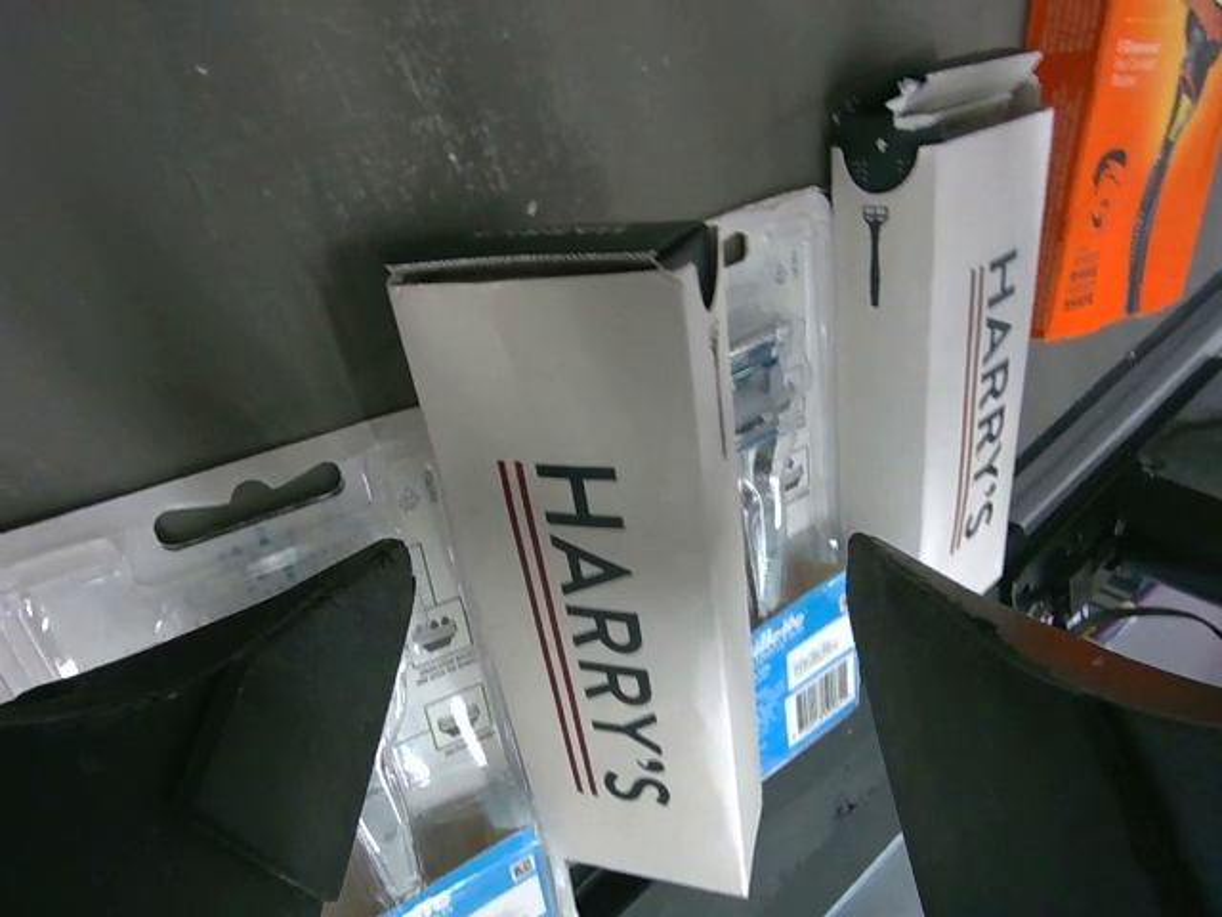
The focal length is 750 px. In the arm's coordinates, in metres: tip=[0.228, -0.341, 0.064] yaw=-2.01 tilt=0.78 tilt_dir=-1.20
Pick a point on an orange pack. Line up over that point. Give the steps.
Orange pack: at (1131, 81)
Spot straight below the gripper: (625, 555)
Error right in the picture ≈ 0.206 m
Error up in the picture ≈ 0.102 m
Picture right, in the arm's axes = (cos(yaw), sin(yaw)) = (cos(-2.01), sin(-2.01)) = (-0.425, -0.905)
Picture up, in the arm's axes = (-sin(yaw), cos(yaw)) = (0.905, -0.425)
Move = error right × picture right + error up × picture up = 0.206 × (-0.425, -0.905) + 0.102 × (0.905, -0.425) = (0.005, -0.230) m
New position = tip + move = (0.228, -0.341) + (0.005, -0.230) = (0.233, -0.571) m
Distance to move = √(0.005² + (-0.230)²) = 0.230 m
Already lined up (within 0.02 m)? 0.230 ≥ 0.02, so no
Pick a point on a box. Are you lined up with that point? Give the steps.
Box: at (940, 161)
Spot straight below the gripper: (625, 555)
Error right in the picture ≈ 0.100 m
Error up in the picture ≈ 0.076 m
Picture right, in the arm's axes = (cos(yaw), sin(yaw)) = (cos(-2.01), sin(-2.01)) = (-0.425, -0.905)
Picture up, in the arm's axes = (-sin(yaw), cos(yaw)) = (0.905, -0.425)
Move = error right × picture right + error up × picture up = 0.100 × (-0.425, -0.905) + 0.076 × (0.905, -0.425) = (0.026, -0.123) m
New position = tip + move = (0.228, -0.341) + (0.026, -0.123) = (0.254, -0.464) m
Distance to move = √(0.026² + (-0.123)²) = 0.126 m
Lined up (within 0.02 m)? 0.126 ≥ 0.02, so no
